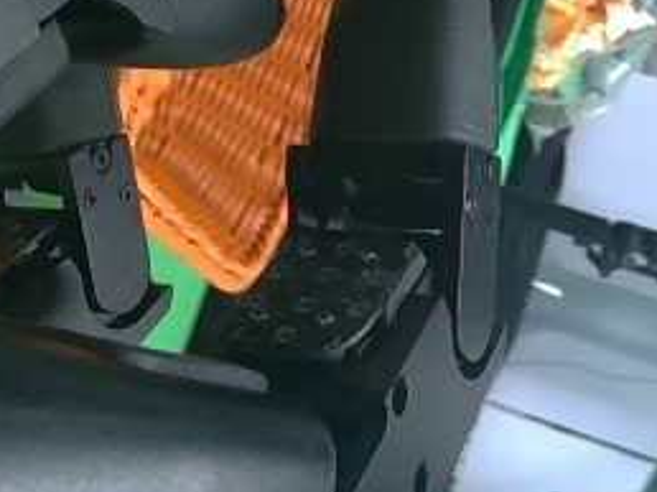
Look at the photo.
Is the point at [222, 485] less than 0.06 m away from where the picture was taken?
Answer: no
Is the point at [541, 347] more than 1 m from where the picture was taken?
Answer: yes
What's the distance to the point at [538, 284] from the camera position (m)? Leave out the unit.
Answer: 1.72
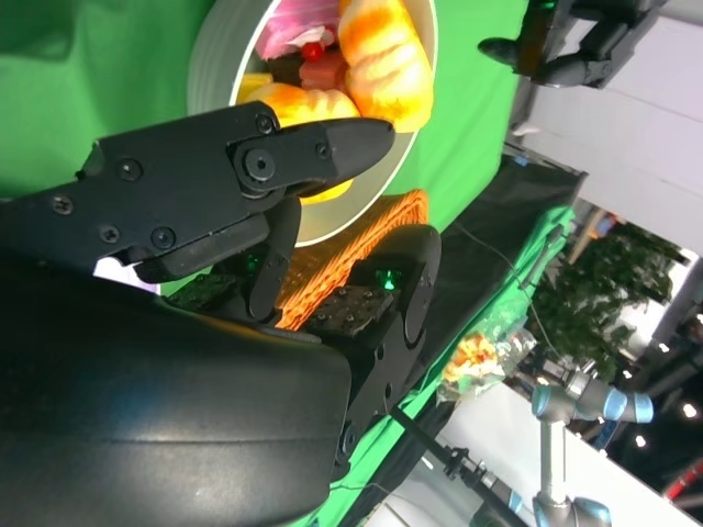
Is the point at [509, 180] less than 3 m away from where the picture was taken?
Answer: yes
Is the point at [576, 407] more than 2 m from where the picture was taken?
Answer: no
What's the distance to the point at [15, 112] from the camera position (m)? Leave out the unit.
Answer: 0.22
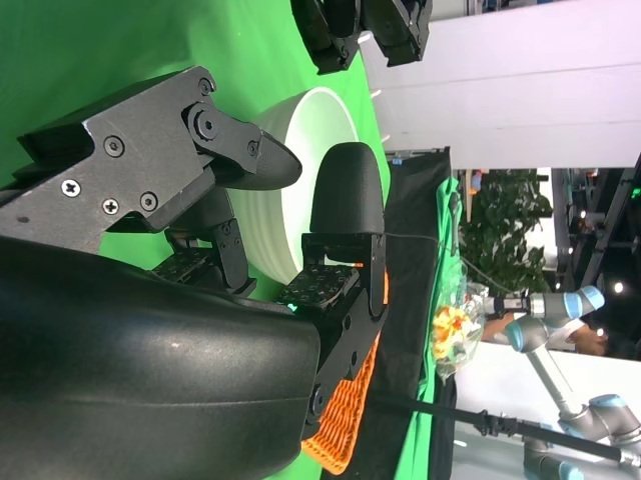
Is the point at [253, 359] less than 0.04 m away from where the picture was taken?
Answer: no
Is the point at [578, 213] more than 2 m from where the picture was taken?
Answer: yes
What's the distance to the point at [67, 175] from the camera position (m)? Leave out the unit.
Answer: 0.09
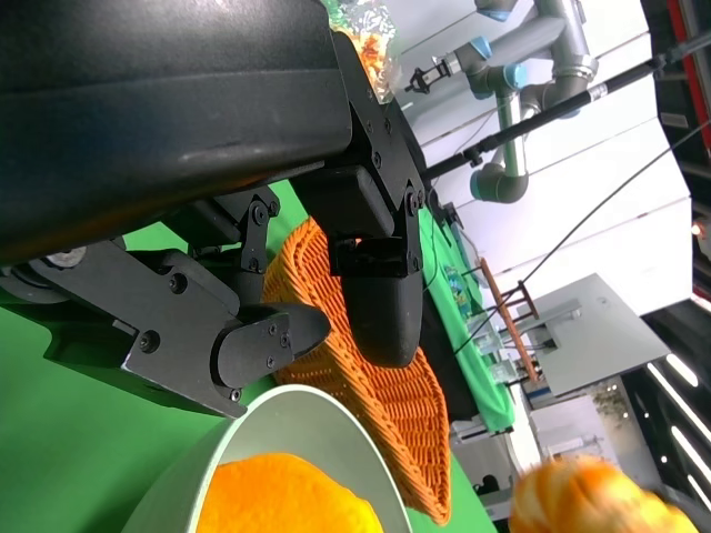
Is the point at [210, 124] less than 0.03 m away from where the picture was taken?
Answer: no
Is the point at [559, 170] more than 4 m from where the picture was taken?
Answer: no
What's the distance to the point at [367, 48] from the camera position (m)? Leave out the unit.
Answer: 0.84
